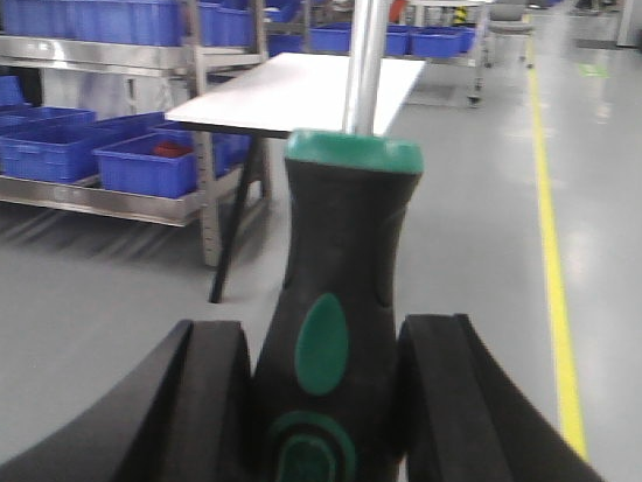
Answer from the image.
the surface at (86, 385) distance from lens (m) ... 1.68
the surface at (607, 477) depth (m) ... 1.40
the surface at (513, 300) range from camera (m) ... 2.09
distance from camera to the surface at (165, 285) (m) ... 2.15
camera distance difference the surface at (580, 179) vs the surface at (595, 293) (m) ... 0.98
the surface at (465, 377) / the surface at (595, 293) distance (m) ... 2.28
